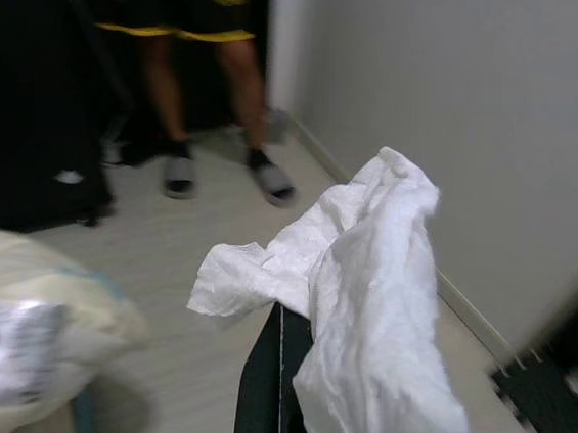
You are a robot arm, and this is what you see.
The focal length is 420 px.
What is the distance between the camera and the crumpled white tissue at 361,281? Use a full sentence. The crumpled white tissue at 361,281 appears at a camera distance of 7.5 cm.
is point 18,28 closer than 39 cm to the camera no
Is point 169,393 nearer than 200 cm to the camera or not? yes
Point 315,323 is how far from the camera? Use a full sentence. Point 315,323 has a depth from the camera of 8.0 cm.
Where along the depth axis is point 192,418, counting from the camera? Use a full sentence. Measured from the camera, point 192,418 is 89.3 cm away.
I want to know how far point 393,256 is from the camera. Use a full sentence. The distance from the camera to point 393,256 is 7.6 cm.
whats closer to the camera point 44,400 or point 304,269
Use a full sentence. Depth-wise, of point 44,400 and point 304,269, the nearer is point 304,269.
